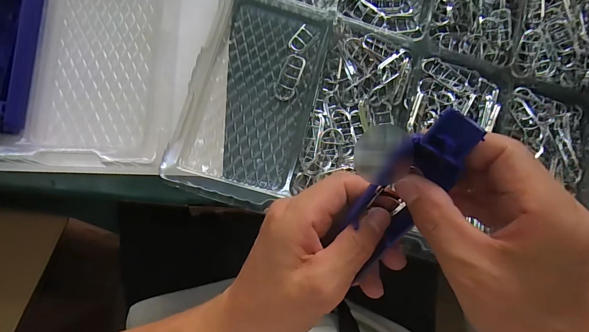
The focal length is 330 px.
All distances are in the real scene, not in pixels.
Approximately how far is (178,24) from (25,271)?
45.8 cm

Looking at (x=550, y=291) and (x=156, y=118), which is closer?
(x=550, y=291)

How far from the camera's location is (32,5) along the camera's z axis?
1.033 ft

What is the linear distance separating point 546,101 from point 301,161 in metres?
0.284

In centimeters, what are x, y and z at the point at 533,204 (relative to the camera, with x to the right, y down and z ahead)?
(11.3, 1.8, 15.5)

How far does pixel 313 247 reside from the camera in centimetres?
20.5

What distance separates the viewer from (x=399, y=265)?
22.3cm

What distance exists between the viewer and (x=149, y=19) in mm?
346

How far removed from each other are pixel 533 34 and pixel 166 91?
0.414 metres

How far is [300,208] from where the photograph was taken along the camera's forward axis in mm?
204

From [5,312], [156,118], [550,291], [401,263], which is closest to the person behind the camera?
[550,291]

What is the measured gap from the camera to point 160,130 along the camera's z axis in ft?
1.042

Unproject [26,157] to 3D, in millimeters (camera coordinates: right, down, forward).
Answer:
(-236, -7, 290)

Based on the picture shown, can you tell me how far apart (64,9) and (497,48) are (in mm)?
468

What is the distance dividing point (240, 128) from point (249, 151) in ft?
0.086

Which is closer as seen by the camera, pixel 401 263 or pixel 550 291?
pixel 550 291

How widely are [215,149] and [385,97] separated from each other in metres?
0.188

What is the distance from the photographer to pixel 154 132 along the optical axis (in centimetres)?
31.3

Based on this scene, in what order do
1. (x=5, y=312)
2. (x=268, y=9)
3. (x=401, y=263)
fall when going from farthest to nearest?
(x=5, y=312), (x=268, y=9), (x=401, y=263)

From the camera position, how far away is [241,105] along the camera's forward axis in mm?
344

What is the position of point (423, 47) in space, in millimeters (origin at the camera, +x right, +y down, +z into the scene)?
(142, -130, 361)

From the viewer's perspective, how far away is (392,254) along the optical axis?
224 mm

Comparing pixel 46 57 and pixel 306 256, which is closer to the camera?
pixel 306 256
